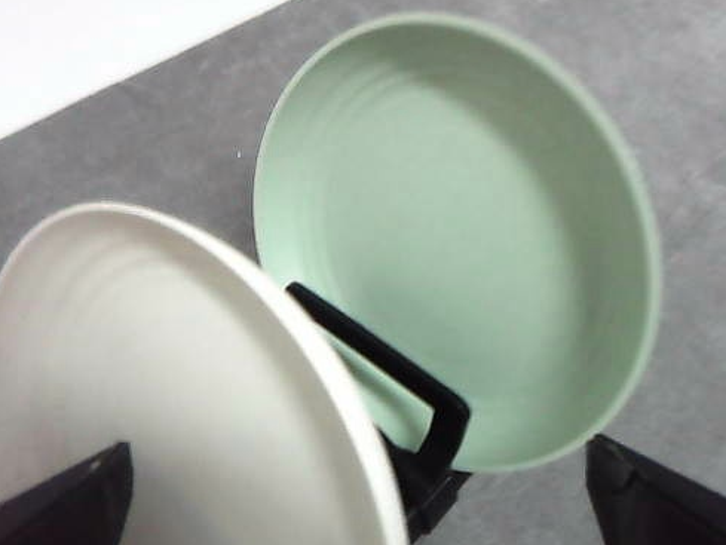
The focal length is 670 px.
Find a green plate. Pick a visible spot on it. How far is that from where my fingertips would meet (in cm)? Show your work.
Where the fingertips would meet: at (366, 486), depth ≈ 12.3 cm
Green plate: at (447, 189), depth ≈ 30.3 cm
Forward = object depth − fingertip depth = 30.3 − 12.3 = 18.0 cm
Right of the fingertips ≈ 3.8 cm
Down from the fingertips ≈ -9.0 cm
Distance = √(forward² + right² + down²) = √(18.0² + 3.8² + (-9.0)²) = 20.5 cm
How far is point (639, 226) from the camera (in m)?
0.24
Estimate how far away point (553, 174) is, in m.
0.26
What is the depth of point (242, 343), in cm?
21.0
